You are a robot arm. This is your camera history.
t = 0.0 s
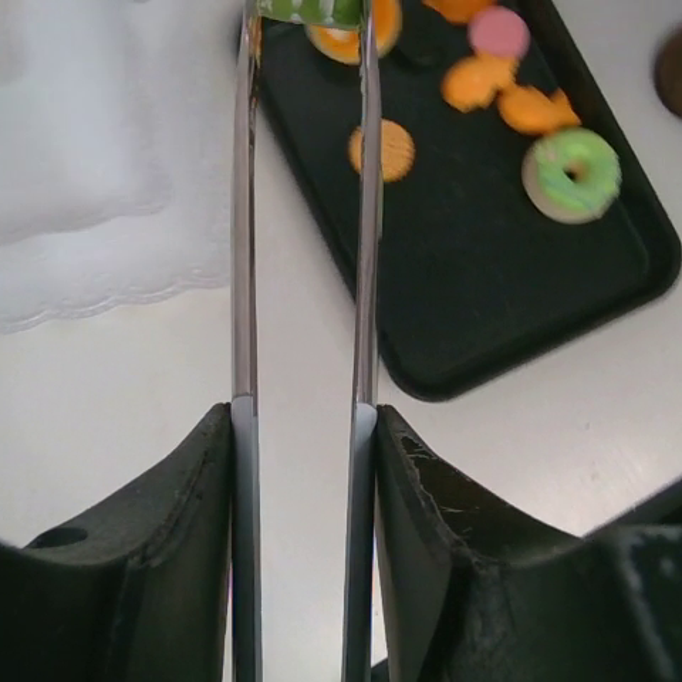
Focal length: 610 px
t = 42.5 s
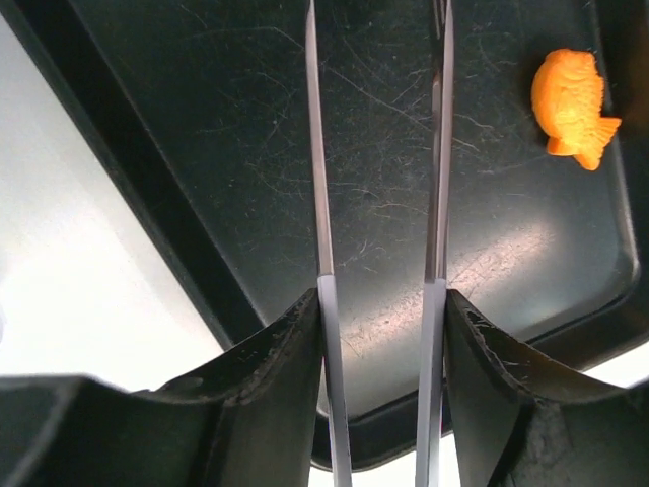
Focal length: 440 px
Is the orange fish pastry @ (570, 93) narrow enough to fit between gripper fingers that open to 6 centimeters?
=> Yep
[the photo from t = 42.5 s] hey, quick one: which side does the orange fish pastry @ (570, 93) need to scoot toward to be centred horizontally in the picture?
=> Left
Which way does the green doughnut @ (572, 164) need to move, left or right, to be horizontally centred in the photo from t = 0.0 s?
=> Left
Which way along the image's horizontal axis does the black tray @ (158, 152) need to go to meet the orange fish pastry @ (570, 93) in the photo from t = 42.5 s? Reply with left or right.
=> Right
